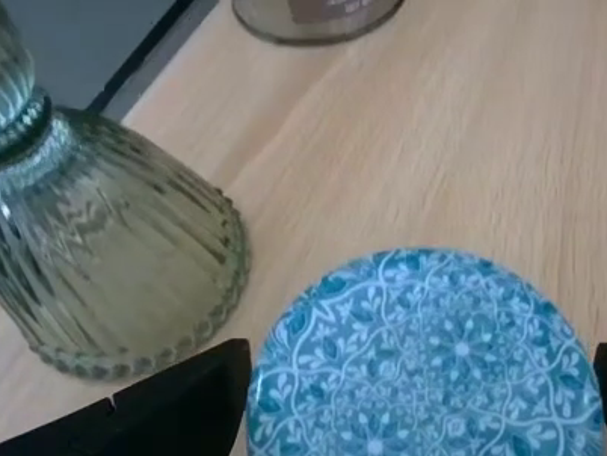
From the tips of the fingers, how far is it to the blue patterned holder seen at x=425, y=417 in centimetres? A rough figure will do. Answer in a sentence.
That's about 3 cm.

